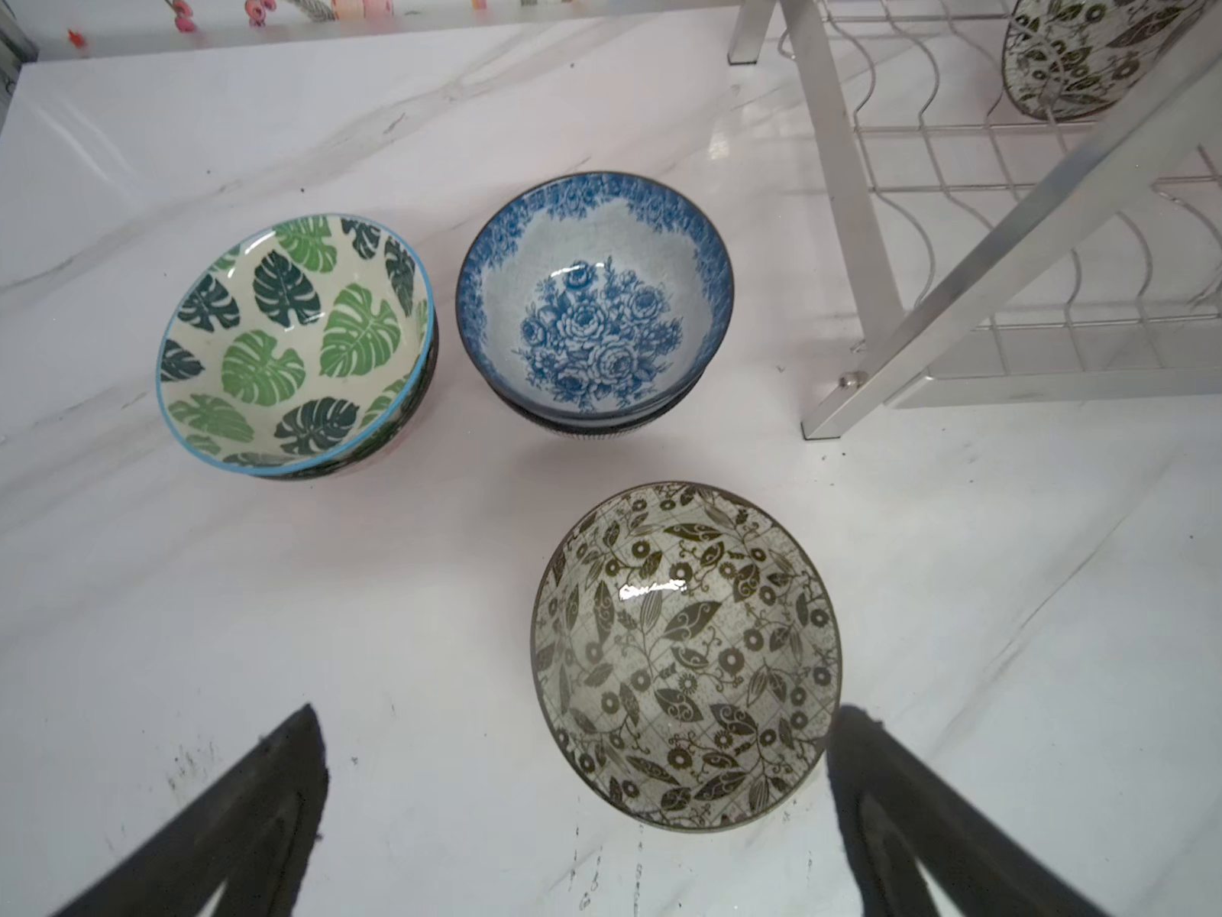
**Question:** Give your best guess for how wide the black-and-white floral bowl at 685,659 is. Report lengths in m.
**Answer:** That'd be about 0.113 m.

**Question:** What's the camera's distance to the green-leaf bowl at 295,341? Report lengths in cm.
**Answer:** 26.3 cm.

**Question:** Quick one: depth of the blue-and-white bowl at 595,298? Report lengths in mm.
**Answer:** About 265 mm.

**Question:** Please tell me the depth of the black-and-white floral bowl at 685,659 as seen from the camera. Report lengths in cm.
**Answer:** It's roughly 22.8 cm from the lens.

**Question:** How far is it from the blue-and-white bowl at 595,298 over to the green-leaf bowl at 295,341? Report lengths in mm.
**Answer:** Roughly 155 mm in a straight line.

